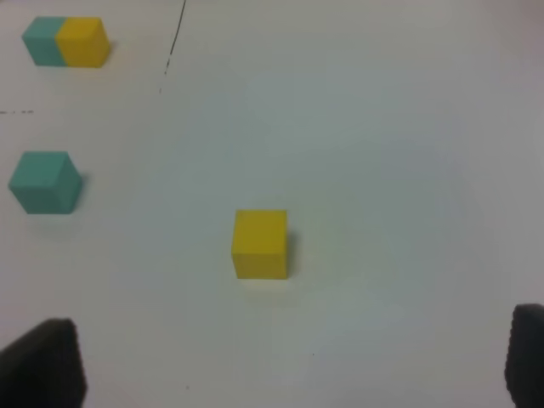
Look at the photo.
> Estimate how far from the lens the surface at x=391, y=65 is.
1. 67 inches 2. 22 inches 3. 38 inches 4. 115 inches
2
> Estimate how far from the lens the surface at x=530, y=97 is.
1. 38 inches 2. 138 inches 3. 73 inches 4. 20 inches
4
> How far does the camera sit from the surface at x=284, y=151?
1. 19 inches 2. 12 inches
1
